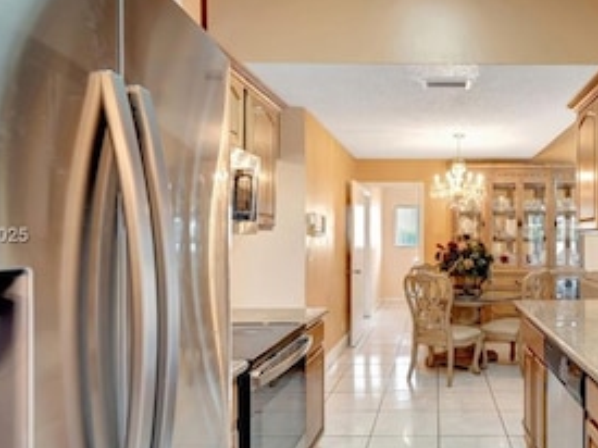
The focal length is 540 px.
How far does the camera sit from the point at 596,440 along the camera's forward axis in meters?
1.60

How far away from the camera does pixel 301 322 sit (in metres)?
2.80

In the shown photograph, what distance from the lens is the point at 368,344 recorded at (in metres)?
6.44

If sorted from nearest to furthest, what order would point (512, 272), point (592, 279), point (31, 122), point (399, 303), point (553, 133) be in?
point (31, 122)
point (592, 279)
point (553, 133)
point (512, 272)
point (399, 303)

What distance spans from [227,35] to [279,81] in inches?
17.6

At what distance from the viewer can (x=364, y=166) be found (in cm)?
755

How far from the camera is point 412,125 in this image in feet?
15.9

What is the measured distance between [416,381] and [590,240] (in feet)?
6.89

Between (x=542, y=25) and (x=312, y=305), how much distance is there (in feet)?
9.36

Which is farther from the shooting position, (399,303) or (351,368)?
(399,303)

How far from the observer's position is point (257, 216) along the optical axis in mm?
3328

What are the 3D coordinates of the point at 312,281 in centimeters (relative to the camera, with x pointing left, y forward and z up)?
(-16, 465, -49)

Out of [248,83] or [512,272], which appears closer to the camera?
[248,83]

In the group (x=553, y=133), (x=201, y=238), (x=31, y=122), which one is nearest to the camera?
(x=31, y=122)

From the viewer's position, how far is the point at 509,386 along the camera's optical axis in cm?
441

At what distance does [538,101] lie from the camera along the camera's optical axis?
146 inches

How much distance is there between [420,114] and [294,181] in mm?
1169

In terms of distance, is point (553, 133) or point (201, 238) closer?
point (201, 238)

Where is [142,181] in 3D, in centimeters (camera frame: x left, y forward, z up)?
(20, 85, 6)

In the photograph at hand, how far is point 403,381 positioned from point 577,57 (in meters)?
3.14

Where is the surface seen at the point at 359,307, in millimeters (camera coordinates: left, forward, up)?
(-816, 6818, -1068)

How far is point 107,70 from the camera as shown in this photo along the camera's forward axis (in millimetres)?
885

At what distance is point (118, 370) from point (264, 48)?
2733 millimetres
